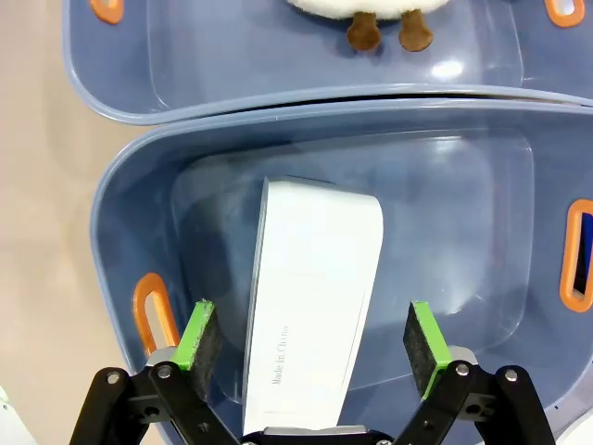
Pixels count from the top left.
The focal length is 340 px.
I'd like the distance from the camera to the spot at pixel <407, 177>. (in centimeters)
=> 20.6cm.
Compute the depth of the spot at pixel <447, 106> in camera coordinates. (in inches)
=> Depth: 4.3in.
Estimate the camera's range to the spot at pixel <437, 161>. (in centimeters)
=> 20.6cm.
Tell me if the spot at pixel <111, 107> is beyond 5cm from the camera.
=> yes
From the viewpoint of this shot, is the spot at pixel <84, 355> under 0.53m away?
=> yes
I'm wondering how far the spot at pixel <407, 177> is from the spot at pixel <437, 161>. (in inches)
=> Somewhere around 1.0in.
